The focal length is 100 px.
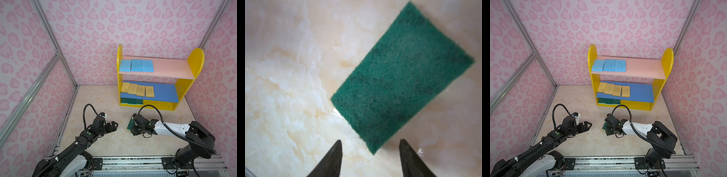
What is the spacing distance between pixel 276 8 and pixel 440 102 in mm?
241

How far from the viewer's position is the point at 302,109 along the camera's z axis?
14.9 cm

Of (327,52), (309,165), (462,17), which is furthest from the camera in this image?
(309,165)

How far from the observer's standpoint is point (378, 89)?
99 mm

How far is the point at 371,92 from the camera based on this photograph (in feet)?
0.333

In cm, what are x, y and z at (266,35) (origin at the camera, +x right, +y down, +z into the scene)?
(-14.5, -7.5, 16.1)

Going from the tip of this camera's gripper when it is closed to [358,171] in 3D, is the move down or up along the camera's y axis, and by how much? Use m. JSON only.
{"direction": "down", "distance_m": 0.049}

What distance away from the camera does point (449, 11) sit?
88 millimetres

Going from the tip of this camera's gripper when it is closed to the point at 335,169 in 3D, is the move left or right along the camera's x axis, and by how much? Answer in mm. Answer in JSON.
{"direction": "left", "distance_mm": 28}

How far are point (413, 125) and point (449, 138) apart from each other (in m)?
0.035

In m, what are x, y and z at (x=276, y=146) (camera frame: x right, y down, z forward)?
(-0.138, 0.088, 0.169)

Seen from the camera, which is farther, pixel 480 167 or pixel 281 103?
pixel 281 103

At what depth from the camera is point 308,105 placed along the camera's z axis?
0.478 feet

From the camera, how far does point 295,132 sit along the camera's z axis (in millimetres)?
155

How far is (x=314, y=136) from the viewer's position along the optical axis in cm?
14.5

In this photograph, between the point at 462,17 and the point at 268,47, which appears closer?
the point at 462,17

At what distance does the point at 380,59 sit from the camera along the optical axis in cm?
9.7

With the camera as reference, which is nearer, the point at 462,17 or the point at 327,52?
the point at 462,17

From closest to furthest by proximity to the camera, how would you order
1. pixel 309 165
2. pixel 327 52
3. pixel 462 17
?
pixel 462 17
pixel 327 52
pixel 309 165

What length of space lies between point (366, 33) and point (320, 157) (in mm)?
166

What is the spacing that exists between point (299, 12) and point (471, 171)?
264 millimetres

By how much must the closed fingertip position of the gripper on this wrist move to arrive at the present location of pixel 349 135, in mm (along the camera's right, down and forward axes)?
(-23, 6, 34)

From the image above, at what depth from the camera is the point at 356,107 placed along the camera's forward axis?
0.108 metres

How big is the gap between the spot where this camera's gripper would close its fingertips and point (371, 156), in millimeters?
39

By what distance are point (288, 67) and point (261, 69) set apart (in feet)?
0.176

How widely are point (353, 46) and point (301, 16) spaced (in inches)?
3.42

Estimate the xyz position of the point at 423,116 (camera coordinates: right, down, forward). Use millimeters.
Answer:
(63, 28, 100)
